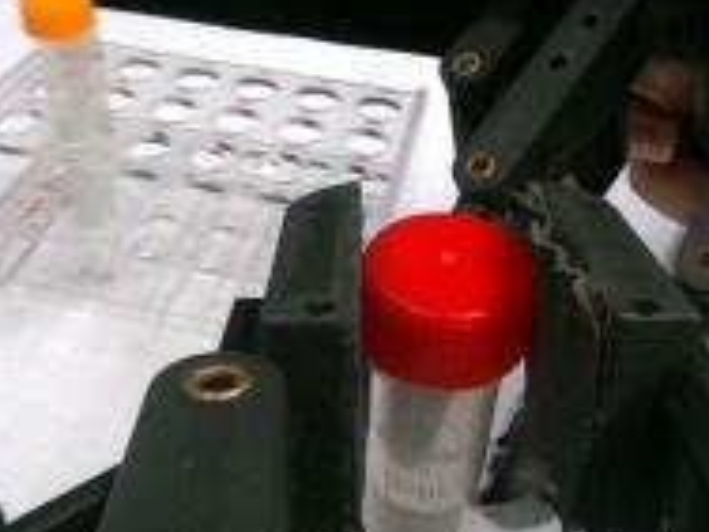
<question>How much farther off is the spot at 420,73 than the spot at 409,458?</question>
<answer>about 0.362 meters</answer>
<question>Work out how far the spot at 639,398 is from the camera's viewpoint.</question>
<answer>about 0.074 meters</answer>
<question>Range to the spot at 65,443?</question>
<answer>about 0.271 meters</answer>
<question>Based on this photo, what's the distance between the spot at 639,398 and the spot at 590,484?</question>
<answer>about 0.010 meters</answer>
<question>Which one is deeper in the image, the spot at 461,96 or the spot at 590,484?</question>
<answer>the spot at 461,96</answer>
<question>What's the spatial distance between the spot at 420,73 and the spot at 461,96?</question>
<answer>about 0.320 meters</answer>
